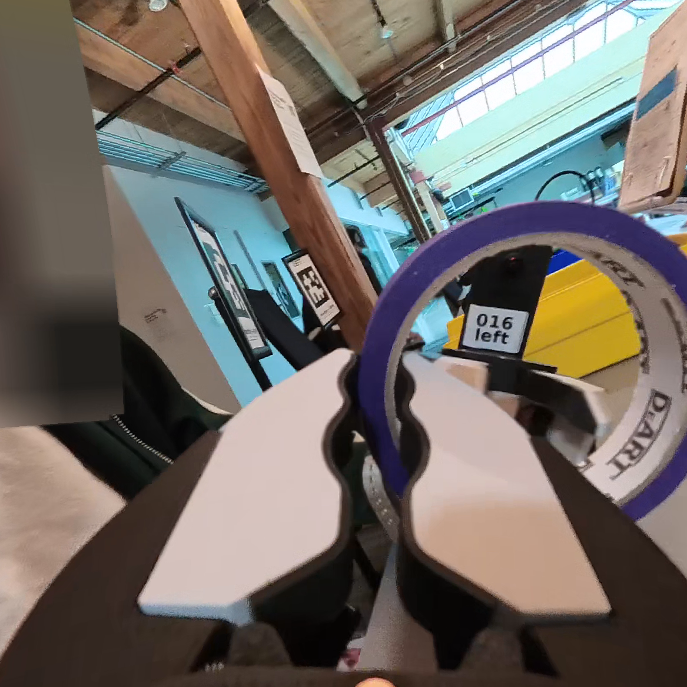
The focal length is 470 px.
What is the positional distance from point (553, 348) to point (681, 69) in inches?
36.97

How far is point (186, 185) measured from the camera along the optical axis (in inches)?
194.70

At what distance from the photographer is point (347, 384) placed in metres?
0.115

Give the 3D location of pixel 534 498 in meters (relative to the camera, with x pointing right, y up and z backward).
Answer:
(0.033, -0.027, -0.078)

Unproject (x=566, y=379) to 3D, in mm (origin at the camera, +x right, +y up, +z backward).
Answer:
(107, -18, -218)

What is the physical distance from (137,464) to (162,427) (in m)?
0.076

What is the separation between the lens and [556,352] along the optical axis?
51.5cm

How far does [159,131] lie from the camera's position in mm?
4771

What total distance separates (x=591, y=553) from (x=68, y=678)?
0.236ft

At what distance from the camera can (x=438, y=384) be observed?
11.1 cm

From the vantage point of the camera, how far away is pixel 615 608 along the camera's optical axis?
0.060 metres

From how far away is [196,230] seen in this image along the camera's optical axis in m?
0.926

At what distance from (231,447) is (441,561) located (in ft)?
0.150

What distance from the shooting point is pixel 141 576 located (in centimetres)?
6.8

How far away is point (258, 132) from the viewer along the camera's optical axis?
200.2 cm

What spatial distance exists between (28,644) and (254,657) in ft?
0.094

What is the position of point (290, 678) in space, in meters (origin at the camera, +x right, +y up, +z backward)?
(-0.006, -0.037, -0.050)
